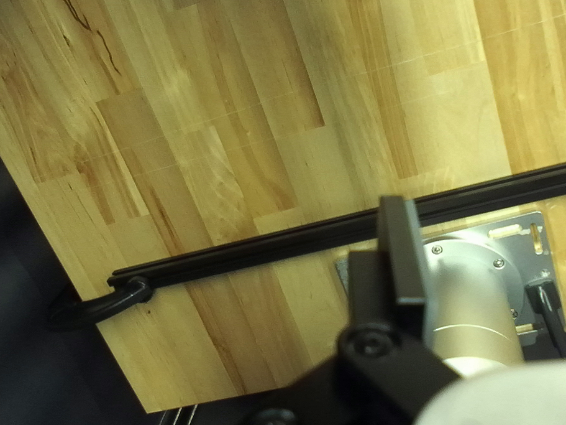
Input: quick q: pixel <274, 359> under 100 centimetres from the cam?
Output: yep
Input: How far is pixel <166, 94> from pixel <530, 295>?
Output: It's about 36.3 centimetres.
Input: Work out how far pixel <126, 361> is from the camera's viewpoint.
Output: Estimated at 69.1 centimetres.
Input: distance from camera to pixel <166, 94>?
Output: That's 55.7 centimetres.
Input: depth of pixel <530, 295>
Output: Somewhere near 57.6 centimetres.
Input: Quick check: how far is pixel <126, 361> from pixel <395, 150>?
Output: Approximately 36.1 centimetres.
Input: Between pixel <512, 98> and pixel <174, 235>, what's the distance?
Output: Around 32.0 centimetres, point to point.
